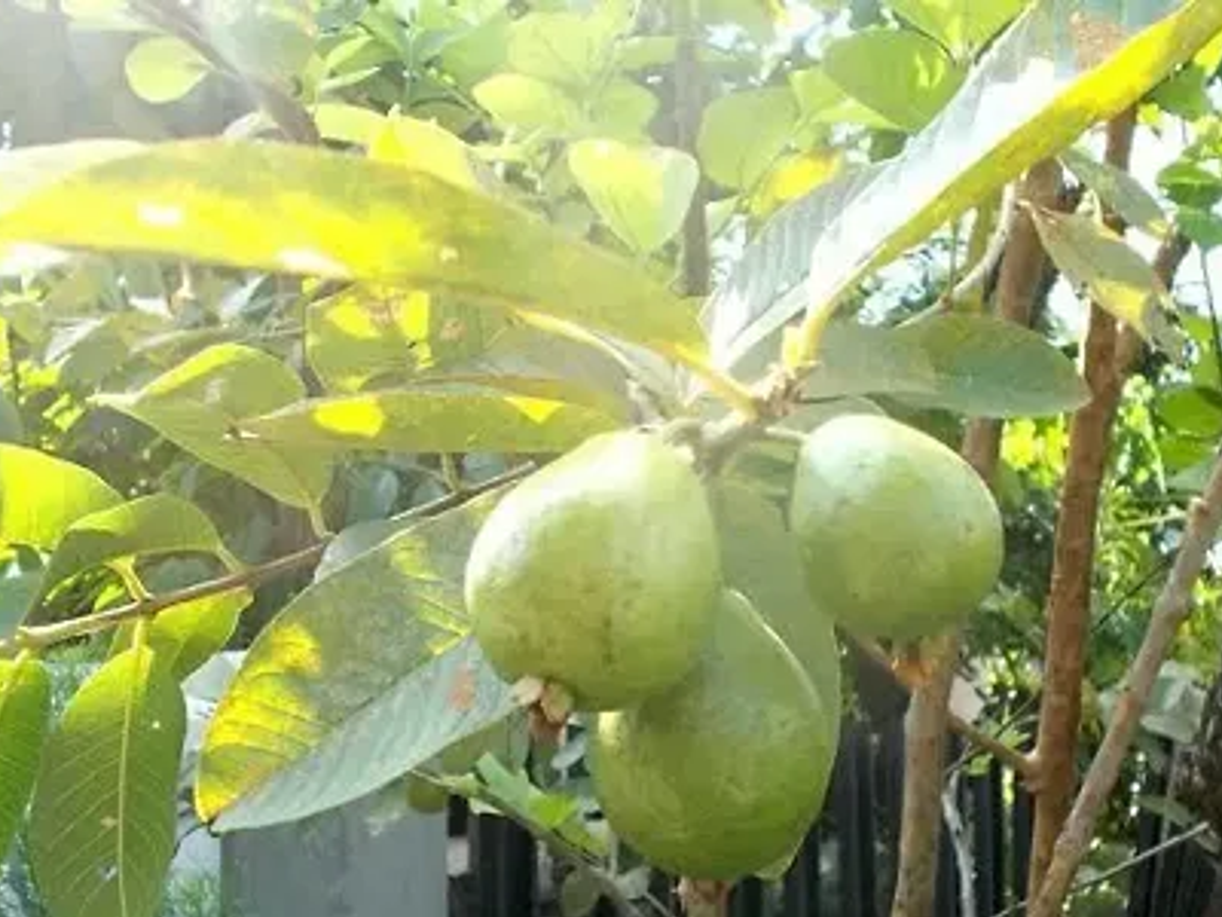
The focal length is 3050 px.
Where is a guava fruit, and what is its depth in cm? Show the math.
Location: (719, 756)
Edge pixels: (655, 863), (783, 643)
Size in the image = √((783 - 655)² + (863 - 643)²) = 255 px
True size ≈ 7.2 cm
Distance = focal length × true size / size in the image = 3050 × 7.2 / 255 = 86.1 cm
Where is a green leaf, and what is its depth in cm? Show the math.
Location: (447, 420)
Edge pixels: (245, 426), (624, 414)
Size in the image = √((624 - 245)² + (426 - 414)²) = 379 px
True size ≈ 11.5 cm
Distance = focal length × true size / size in the image = 3050 × 11.5 / 379 = 92.5 cm
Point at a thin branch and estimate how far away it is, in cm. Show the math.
Location: (954, 719)
Edge pixels: (847, 634), (1028, 774)
Size in the image = √((1028 - 847)² + (774 - 634)²) = 229 px
True size ≈ 11.9 cm
Distance = focal length × true size / size in the image = 3050 × 11.9 / 229 = 158.5 cm
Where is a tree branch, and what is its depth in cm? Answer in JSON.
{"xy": [933, 741], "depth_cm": 153.7}
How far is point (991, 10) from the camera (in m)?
1.182
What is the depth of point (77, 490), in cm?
112.4
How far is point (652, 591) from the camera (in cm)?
81.0
